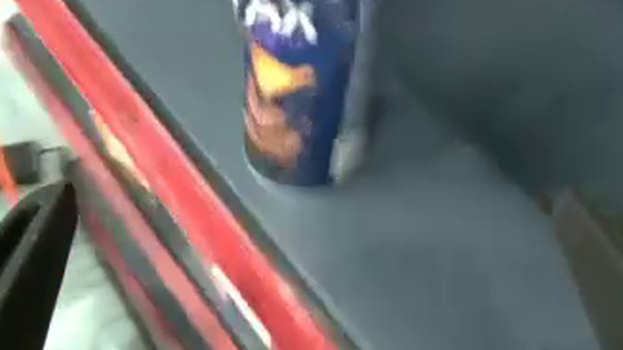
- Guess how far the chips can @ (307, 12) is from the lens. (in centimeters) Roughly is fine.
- About 23 cm
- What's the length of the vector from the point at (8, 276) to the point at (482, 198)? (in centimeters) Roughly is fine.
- About 30 cm
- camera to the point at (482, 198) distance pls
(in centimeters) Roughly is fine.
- About 36 cm
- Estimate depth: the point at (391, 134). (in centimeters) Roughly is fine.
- About 38 cm
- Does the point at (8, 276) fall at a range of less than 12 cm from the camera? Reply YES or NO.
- YES
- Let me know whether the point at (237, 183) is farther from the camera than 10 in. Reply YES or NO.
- YES
